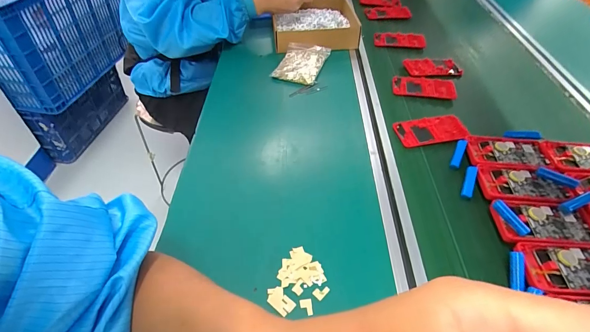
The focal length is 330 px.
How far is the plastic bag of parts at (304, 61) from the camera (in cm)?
72.2
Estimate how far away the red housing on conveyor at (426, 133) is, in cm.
57.8
